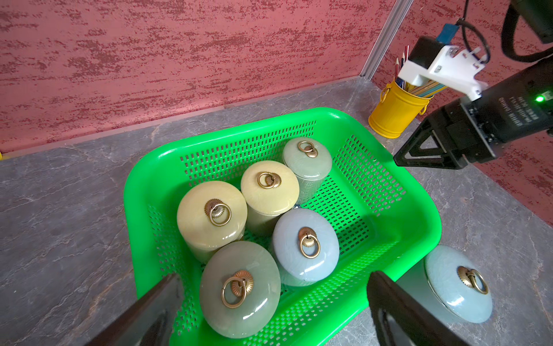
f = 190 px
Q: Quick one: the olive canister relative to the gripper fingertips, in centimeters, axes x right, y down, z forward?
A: (-3.3, 5.4, 8.7)
